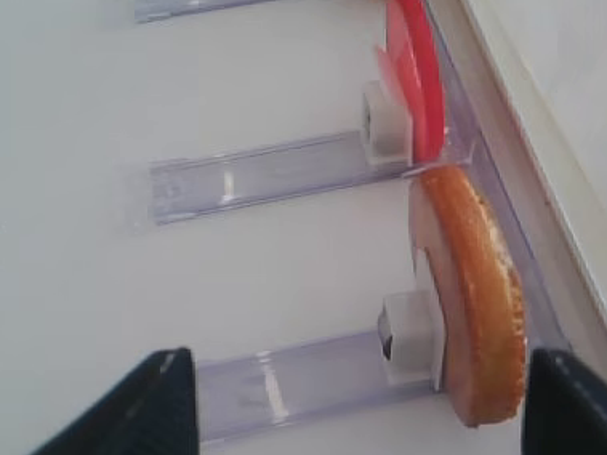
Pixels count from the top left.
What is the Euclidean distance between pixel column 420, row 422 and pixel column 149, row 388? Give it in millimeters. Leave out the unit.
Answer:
236
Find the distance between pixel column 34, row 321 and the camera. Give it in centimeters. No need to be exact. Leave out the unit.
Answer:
36
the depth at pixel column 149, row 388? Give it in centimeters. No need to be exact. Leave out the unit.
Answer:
10
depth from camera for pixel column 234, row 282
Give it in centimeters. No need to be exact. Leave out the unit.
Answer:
37
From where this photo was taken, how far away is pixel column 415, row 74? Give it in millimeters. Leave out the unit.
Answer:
334
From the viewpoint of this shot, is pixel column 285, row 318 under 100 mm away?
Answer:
No.
